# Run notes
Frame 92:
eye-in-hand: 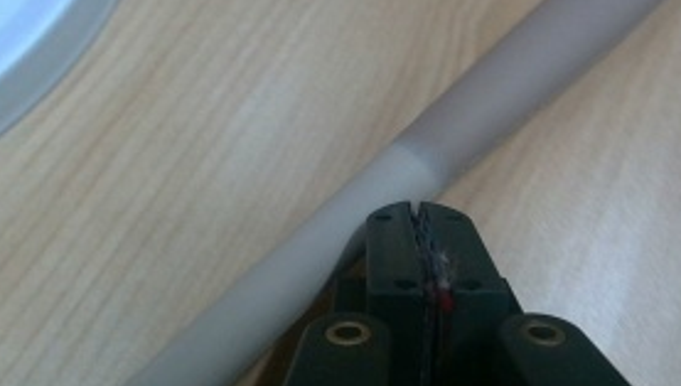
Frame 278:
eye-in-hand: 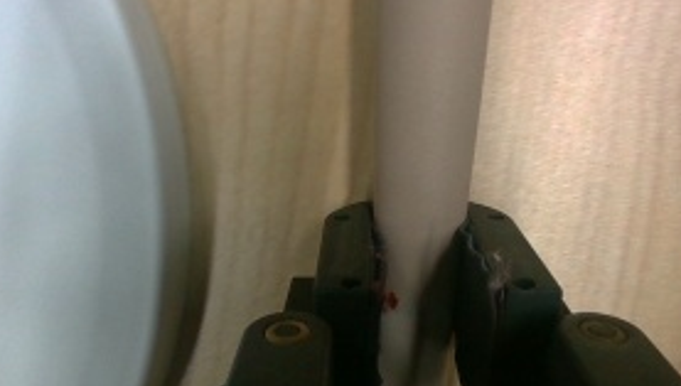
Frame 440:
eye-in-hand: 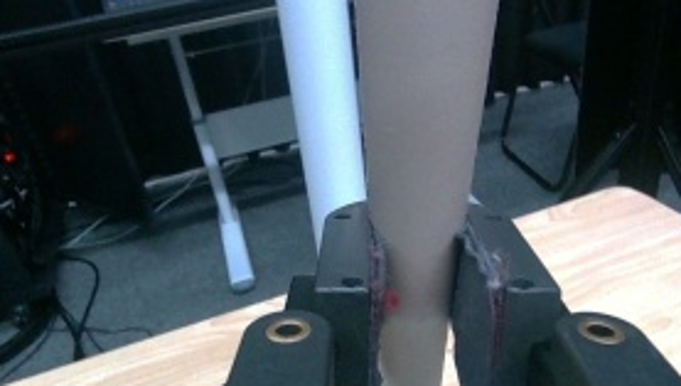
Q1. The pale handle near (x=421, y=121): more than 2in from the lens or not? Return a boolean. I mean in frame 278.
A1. true

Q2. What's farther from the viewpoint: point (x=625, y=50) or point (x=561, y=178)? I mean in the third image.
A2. point (x=561, y=178)

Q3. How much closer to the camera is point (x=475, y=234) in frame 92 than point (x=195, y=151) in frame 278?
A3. 0.8in

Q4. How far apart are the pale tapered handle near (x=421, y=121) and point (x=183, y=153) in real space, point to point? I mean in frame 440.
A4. 84.6in

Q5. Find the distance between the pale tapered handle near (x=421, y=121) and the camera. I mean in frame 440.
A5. 3.0in

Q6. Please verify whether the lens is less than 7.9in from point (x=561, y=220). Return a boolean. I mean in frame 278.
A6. true

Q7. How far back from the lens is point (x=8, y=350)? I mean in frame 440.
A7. 55.0in

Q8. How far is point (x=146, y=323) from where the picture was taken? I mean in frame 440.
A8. 57.5in

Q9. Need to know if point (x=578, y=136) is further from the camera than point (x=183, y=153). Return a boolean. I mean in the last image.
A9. false

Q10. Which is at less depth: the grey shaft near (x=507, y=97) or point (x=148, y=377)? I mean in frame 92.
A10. point (x=148, y=377)

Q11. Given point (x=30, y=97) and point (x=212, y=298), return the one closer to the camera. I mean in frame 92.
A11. point (x=212, y=298)

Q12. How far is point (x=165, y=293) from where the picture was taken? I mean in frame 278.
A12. 4.1in

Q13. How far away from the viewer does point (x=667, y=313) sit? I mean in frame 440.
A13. 16.8in

